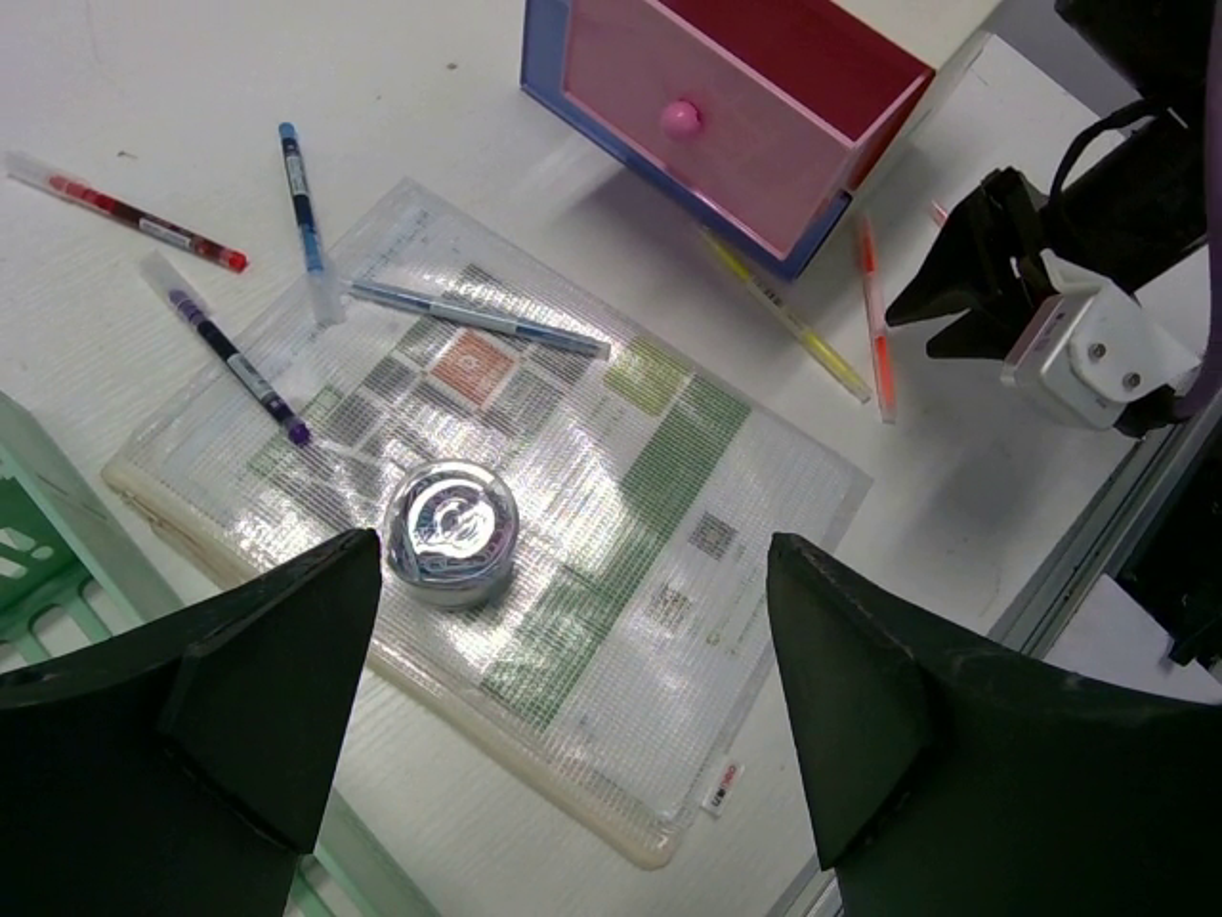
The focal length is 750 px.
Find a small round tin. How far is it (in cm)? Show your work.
Pixel: (451, 535)
Opposite edges: (451, 461), (451, 606)
Span in pixels = 606 - 461 = 145 px
Actual span: about 6.5 cm
Depth = focal length * actual span / span in pixels = 750 * 6.5 / 145 = 33.6 cm
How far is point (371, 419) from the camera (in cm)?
39.1
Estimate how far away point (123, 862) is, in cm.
7.3
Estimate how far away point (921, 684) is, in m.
0.078
